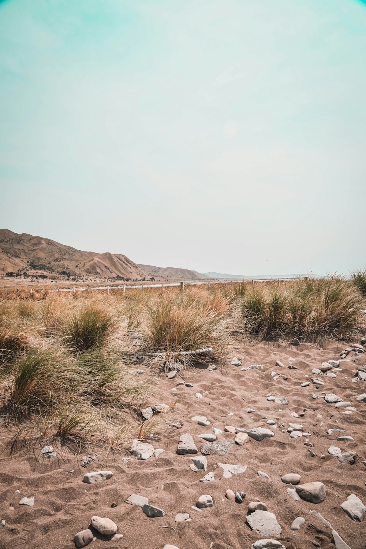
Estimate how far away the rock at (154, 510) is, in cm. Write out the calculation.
Opposite edges: (142, 506), (164, 515)
Physical size ≈ 15.5 cm
Apparent size = √((164 − 142)² + (515 − 506)²) = 24 px
Focal length ≈ 270 px
Distance from the camera = focal length × physical size ÷ apparent size = 270 × 15.5 ÷ 24 = 174.4 cm
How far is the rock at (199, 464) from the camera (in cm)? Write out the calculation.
Opposite edges: (190, 466), (207, 466)
Physical size ≈ 14.2 cm
Apparent size = 207 − 190 = 17 px
Distance from the camera = focal length × physical size ÷ apparent size = 270 × 14.2 ÷ 17 = 225.5 cm
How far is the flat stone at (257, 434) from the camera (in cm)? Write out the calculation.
Opposite edges: (236, 432), (272, 431)
Physical size ≈ 35.5 cm
Apparent size = √((272 − 236)² + (432 − 431)²) = 36 px
Distance from the camera = focal length × physical size ÷ apparent size = 270 × 35.5 ÷ 36 = 266.2 cm
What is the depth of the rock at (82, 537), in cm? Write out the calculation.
Opposite edges: (74, 543), (92, 534)
Physical size ≈ 11.8 cm
Apparent size = √((92 − 74)² + (543 − 534)²) = 20 px
Distance from the camera = focal length × physical size ÷ apparent size = 270 × 11.8 ÷ 20 = 159.3 cm
